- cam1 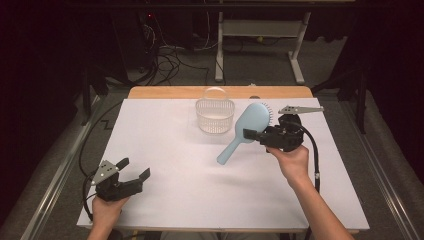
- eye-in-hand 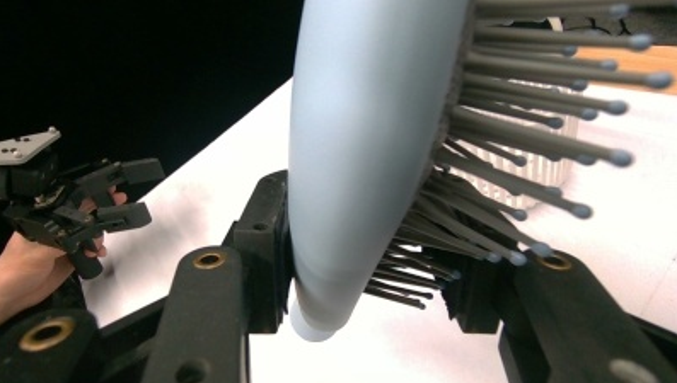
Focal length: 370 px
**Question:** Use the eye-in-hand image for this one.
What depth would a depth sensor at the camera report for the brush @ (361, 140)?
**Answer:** I'd estimate 5.0cm.

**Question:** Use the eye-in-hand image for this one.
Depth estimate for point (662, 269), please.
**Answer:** 22.6cm or so.

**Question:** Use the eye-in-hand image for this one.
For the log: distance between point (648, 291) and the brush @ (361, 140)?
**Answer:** Straight line: 25.6cm.

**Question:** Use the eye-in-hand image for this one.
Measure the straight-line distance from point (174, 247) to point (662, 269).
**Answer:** Just about 42.7cm.

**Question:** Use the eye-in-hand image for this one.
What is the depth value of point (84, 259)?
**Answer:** Approximately 37.5cm.

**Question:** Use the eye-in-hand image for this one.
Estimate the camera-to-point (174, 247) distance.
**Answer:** Its depth is about 41.8cm.

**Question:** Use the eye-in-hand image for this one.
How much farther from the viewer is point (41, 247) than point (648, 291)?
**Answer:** Approximately 11.6cm.

